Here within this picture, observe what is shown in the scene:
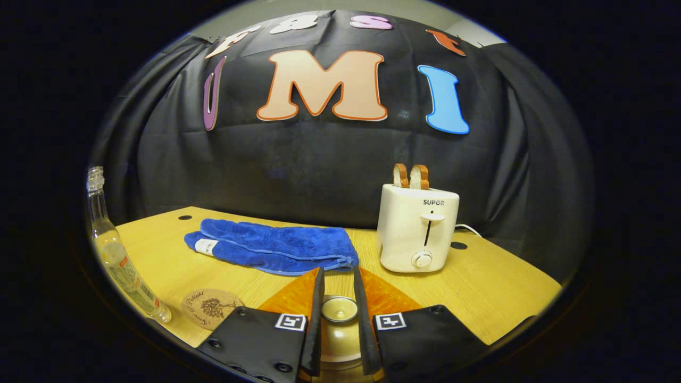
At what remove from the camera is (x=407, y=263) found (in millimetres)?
264

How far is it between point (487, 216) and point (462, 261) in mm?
329

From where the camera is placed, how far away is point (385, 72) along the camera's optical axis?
0.394 m

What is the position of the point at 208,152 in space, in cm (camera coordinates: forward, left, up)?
(46.3, 48.1, 17.6)

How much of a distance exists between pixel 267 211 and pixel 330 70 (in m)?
0.563

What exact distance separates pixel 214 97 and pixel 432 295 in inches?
30.33

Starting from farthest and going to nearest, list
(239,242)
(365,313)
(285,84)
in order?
1. (285,84)
2. (239,242)
3. (365,313)

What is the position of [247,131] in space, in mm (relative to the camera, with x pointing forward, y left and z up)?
(445, 294, 229)

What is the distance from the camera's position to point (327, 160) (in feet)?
1.548

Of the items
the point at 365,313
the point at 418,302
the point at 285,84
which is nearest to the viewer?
the point at 365,313

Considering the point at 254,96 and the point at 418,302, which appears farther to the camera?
the point at 254,96

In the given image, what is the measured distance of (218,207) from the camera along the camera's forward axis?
0.534 m

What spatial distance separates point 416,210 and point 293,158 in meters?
0.372

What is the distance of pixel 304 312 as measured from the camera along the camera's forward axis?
0.071 metres

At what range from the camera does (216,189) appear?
1.674ft

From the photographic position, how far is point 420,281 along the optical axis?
0.246 m

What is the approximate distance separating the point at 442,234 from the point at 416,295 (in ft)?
0.409

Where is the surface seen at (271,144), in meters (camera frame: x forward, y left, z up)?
(0.460, 0.209, 0.172)

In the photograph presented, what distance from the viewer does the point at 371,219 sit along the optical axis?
0.524 m

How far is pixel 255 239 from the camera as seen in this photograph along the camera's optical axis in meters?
0.330

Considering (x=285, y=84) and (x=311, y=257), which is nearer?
(x=311, y=257)

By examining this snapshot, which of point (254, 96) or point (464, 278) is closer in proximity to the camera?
point (464, 278)

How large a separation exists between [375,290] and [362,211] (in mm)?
423
